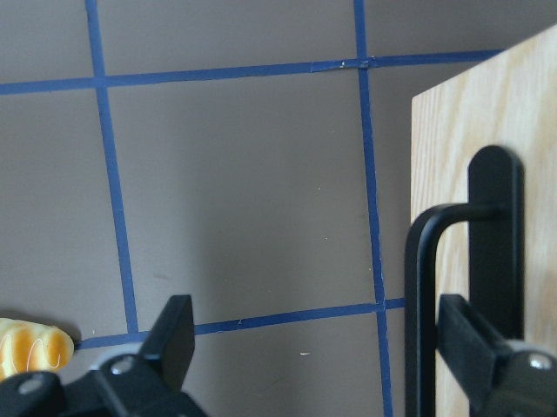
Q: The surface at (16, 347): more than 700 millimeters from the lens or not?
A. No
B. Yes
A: A.
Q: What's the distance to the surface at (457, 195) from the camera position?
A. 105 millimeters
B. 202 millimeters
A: B.
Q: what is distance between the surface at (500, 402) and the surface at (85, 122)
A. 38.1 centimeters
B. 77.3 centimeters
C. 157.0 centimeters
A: A.
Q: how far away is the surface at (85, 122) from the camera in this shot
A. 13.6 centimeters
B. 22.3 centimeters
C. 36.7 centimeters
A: C.
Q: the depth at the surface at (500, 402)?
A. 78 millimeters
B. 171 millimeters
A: A.
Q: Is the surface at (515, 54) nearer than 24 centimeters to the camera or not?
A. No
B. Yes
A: B.
